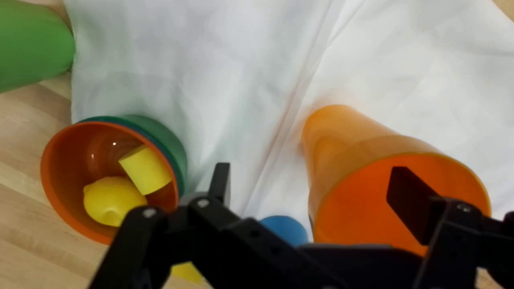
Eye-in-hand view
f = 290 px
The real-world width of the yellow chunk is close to 0.031 m.
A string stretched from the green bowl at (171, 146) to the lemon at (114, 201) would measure 0.069 m.
